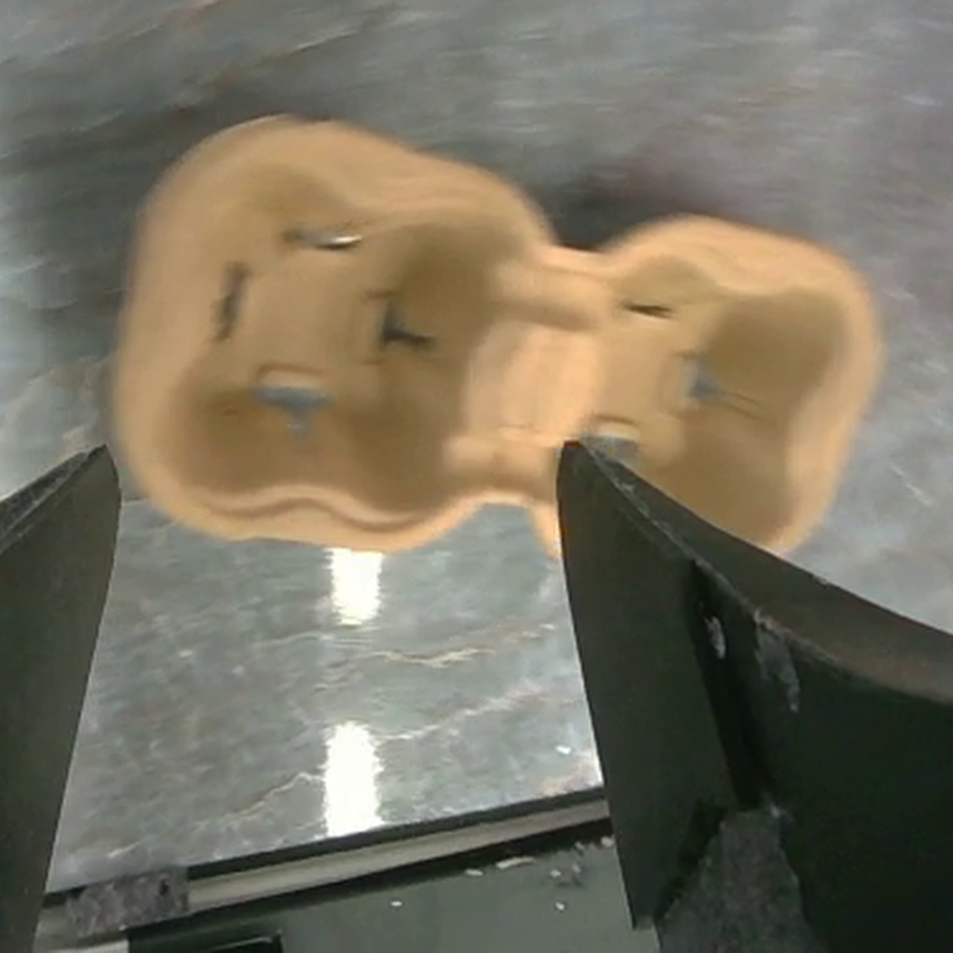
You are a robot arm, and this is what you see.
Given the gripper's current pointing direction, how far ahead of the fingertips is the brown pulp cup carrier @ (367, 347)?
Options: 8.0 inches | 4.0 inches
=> 4.0 inches
